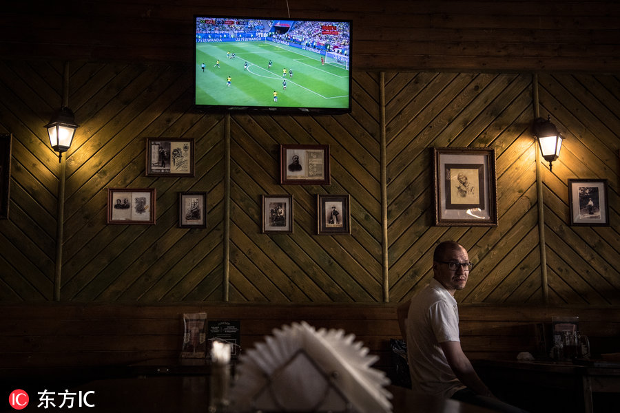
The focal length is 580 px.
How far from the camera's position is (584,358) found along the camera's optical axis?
4.05 m

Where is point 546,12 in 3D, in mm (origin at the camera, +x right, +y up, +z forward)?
(2200, 1809, 5398)

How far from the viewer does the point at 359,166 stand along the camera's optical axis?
5098mm

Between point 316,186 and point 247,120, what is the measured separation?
2.75 ft

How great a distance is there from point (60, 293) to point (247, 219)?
5.36 ft

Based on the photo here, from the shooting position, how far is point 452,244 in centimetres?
380

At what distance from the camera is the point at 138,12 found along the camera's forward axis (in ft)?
16.9

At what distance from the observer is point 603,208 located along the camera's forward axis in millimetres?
5141

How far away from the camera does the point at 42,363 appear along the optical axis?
4.61m

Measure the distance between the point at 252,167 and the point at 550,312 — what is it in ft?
9.26

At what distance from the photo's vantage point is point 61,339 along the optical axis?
15.3 feet

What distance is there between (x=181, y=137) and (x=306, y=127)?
42.8 inches

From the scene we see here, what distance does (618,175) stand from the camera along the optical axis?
5211 mm

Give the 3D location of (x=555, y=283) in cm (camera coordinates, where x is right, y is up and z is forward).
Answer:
(213, -67, 504)

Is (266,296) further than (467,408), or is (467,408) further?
(266,296)

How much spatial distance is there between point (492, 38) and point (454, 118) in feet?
2.79

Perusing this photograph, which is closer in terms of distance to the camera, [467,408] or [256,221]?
[467,408]

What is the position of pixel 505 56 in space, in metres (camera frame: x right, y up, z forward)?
(1.79, 1.38, 5.33)

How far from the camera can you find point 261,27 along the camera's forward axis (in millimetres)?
5000

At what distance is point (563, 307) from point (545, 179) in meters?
1.13

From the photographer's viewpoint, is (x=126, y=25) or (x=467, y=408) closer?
(x=467, y=408)
